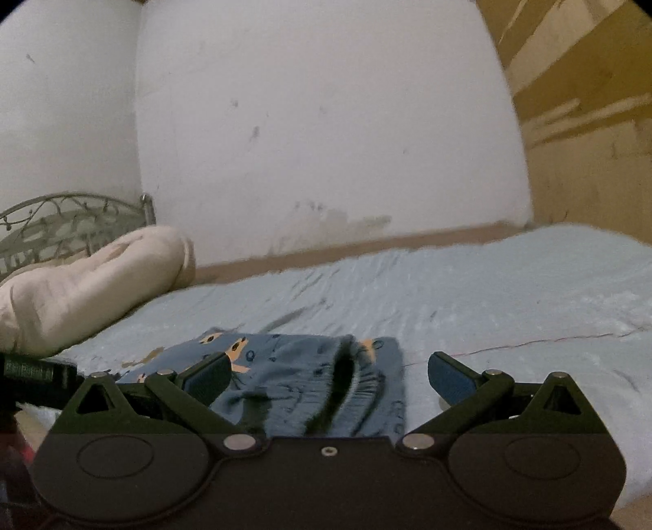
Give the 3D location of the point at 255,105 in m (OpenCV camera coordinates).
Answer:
(-0.418, -0.984, 1.479)

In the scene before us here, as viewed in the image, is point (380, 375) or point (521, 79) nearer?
point (380, 375)

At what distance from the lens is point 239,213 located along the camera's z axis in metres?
1.686

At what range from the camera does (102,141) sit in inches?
55.49

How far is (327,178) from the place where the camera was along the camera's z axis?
1503 millimetres

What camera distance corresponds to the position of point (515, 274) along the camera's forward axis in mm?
400

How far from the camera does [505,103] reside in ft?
3.750

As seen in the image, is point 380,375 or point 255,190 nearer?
point 380,375

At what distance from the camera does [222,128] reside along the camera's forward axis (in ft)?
5.127

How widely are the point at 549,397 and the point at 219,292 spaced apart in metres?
0.740

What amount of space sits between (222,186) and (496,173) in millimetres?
1499

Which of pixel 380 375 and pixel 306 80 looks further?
pixel 306 80

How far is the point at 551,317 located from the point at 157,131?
2272 millimetres

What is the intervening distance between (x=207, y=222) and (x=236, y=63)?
3.322 feet

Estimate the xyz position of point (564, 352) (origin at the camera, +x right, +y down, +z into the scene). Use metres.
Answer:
(0.184, 0.056, 0.183)

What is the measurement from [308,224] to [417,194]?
58.8cm

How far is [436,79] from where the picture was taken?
1210 mm

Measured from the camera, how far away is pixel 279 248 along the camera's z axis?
1.683 meters

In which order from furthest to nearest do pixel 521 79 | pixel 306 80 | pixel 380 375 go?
pixel 306 80, pixel 521 79, pixel 380 375

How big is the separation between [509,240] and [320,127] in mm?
1193

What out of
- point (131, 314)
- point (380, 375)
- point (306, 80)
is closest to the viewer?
point (380, 375)

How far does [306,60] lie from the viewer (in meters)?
1.337

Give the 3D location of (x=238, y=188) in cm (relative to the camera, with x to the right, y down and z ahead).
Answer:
(-52.7, -52.8, 164.4)
